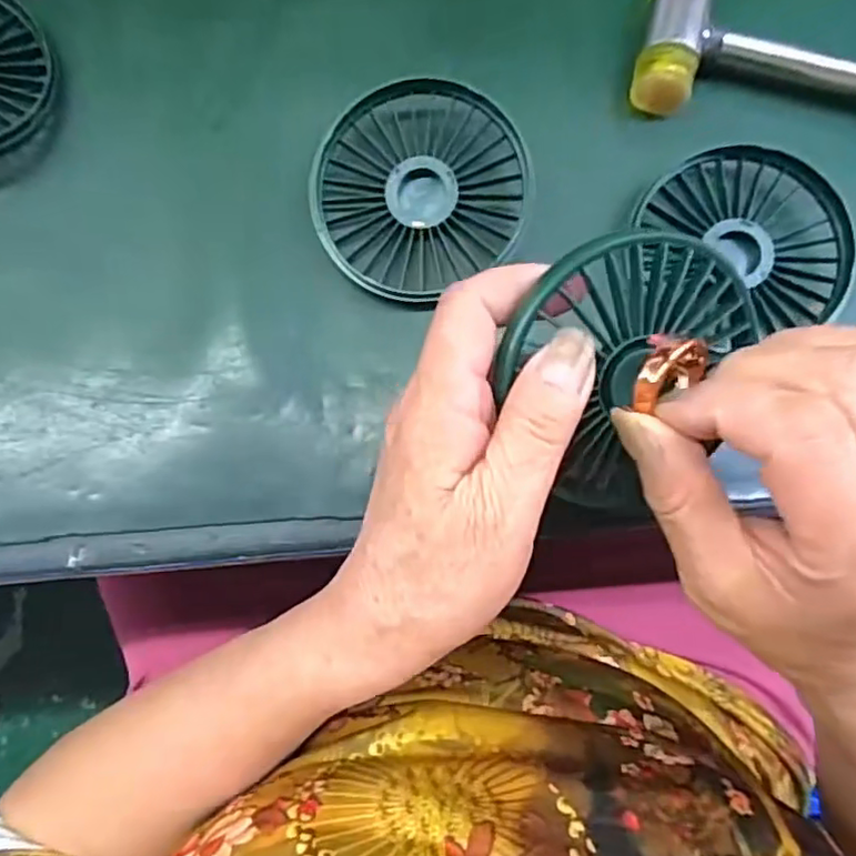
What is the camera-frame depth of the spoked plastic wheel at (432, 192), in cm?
28.3
